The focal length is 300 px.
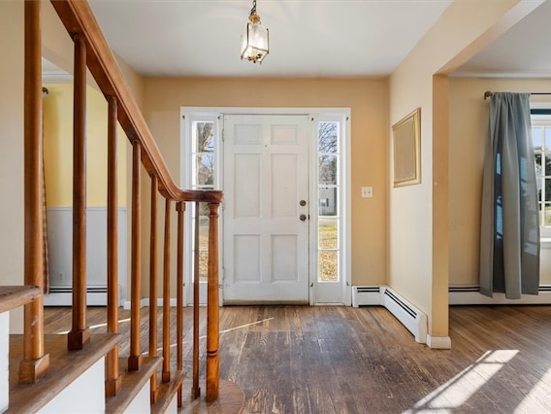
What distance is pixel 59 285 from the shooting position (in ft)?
10.5

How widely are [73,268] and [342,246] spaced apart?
9.19 feet

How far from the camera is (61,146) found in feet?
10.6

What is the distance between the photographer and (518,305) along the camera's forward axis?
313 cm

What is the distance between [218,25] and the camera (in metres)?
2.25

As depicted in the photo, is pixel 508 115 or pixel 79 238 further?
pixel 508 115

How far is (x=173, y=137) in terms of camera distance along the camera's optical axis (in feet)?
10.4

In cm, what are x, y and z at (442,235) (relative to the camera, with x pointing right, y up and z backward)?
(125, -21, -222)

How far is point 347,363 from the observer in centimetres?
200

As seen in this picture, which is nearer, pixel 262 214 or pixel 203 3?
pixel 203 3

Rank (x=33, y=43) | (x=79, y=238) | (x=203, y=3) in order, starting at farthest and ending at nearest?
(x=203, y=3) > (x=79, y=238) > (x=33, y=43)

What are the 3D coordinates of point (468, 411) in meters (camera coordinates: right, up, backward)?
(1.00, -1.06, -1.54)

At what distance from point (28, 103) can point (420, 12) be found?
7.93 ft

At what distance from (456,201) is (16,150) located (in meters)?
3.62

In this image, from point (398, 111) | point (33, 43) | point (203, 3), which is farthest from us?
point (398, 111)

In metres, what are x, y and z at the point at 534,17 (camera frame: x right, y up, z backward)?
(1.86, 1.36, -2.12)

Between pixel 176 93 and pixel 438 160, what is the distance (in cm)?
260

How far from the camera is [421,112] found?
2422 mm

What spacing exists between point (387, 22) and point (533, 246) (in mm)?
2584

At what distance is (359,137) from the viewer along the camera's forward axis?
3192 mm

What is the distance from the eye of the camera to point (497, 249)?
117 inches

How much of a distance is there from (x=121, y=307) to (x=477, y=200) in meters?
3.87

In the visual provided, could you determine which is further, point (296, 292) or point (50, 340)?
point (296, 292)
